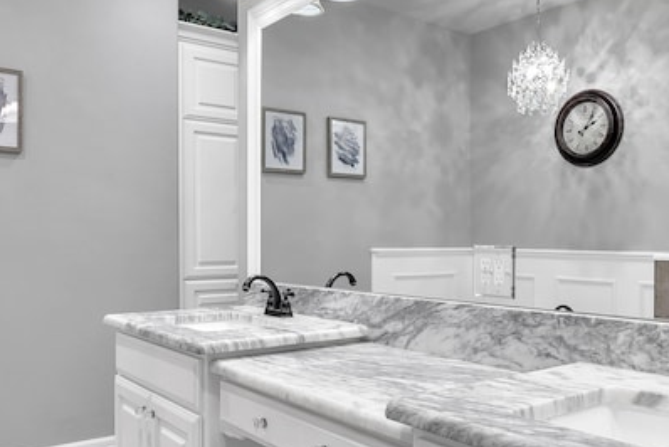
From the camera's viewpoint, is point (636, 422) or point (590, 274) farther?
point (590, 274)

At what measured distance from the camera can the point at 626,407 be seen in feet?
3.79

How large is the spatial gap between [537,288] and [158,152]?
9.15 feet

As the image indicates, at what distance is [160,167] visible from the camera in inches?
152

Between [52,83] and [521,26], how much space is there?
2.76 metres

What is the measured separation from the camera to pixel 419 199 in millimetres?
1925

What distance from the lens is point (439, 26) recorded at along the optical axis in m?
1.85

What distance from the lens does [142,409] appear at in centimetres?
217

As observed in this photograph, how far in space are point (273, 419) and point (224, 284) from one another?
266 centimetres

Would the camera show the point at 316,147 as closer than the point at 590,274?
No

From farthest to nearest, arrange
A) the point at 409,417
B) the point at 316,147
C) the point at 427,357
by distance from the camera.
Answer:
the point at 316,147
the point at 427,357
the point at 409,417

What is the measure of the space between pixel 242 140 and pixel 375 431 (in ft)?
6.35

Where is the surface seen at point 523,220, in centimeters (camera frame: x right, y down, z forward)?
(48, -1, 158)

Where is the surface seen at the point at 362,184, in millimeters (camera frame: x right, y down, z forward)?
(96, -129, 2154)

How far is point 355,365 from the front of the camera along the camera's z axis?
170cm

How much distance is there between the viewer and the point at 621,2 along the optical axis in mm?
1391

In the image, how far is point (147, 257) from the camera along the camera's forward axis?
3.81m

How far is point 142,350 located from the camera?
7.24 feet

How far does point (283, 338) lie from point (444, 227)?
57 cm

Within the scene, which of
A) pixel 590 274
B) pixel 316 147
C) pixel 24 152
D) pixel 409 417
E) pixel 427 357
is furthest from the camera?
pixel 24 152

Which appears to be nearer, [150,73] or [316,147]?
[316,147]

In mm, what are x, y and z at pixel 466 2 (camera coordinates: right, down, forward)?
(360, -596, 1755)

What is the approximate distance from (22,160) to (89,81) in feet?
1.82
